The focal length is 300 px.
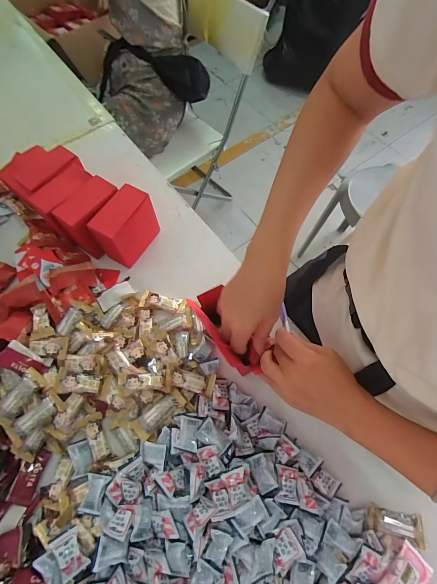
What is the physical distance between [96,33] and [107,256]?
850mm

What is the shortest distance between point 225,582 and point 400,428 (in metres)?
0.270

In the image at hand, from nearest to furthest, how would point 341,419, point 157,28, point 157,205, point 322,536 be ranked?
point 341,419
point 322,536
point 157,205
point 157,28

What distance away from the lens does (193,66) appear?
953 mm

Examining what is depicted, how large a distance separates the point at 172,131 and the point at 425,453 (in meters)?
1.094

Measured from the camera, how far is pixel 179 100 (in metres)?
0.973

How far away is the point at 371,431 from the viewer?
290mm

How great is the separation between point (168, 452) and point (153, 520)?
7.1 centimetres

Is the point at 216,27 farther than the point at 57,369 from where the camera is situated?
Yes

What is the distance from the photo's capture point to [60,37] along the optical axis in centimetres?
101.3

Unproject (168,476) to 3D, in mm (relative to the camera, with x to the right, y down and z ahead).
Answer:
(-63, 229, 370)

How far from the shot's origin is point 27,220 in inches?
22.10

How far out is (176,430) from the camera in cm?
40.1

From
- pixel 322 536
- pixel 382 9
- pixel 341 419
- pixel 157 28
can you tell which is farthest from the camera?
pixel 157 28

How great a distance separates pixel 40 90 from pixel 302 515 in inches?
40.78

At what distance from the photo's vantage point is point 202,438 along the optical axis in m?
0.401

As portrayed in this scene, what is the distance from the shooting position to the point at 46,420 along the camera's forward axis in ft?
1.369

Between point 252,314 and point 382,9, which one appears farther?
point 252,314

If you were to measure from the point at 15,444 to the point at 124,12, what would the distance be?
1096 millimetres

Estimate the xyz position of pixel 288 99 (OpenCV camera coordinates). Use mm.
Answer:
(409, -1119, 1731)

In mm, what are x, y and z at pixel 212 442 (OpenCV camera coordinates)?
(-8, 200, 397)

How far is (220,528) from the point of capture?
351 mm

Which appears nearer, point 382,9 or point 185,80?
point 382,9
